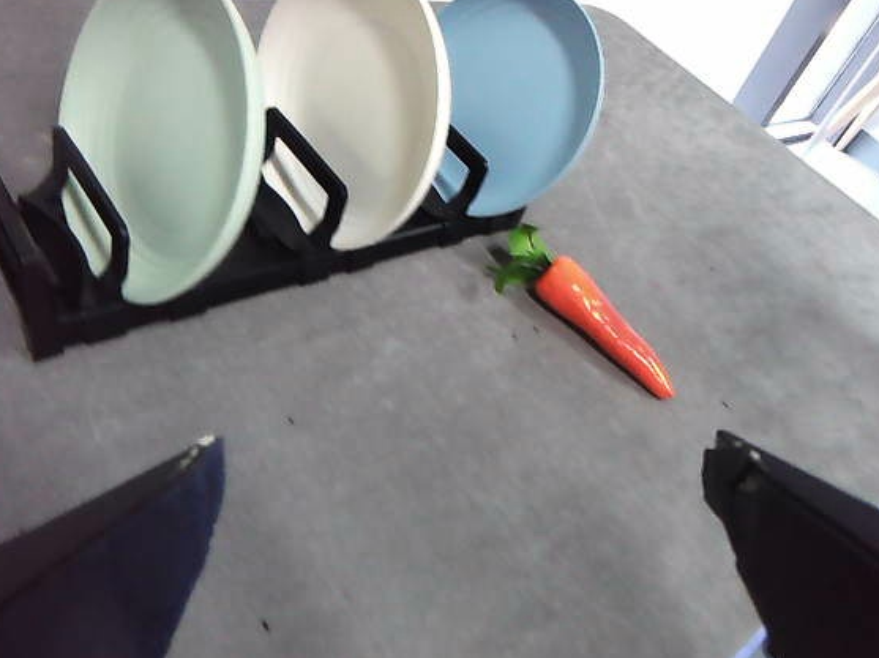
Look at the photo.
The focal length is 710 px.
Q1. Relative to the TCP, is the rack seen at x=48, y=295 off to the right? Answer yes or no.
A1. no

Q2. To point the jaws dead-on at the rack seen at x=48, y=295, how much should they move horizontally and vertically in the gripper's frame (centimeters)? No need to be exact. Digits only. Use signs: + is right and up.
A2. (-23, -6)

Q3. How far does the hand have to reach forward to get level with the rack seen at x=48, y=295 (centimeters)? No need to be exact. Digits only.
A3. 26

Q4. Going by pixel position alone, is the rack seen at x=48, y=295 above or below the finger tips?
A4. above

